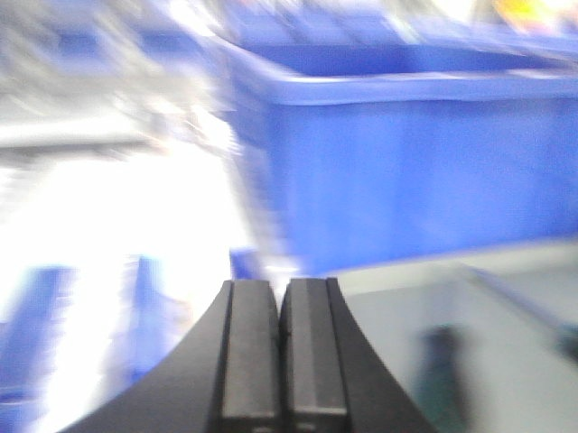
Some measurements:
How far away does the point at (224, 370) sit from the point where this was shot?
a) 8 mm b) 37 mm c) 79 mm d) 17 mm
c) 79 mm
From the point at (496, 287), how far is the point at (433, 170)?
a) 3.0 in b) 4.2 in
b) 4.2 in
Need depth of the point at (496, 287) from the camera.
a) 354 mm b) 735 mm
a) 354 mm
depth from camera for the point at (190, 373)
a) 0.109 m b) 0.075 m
b) 0.075 m
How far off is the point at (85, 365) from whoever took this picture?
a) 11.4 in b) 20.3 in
a) 11.4 in
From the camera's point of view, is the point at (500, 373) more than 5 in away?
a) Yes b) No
a) Yes
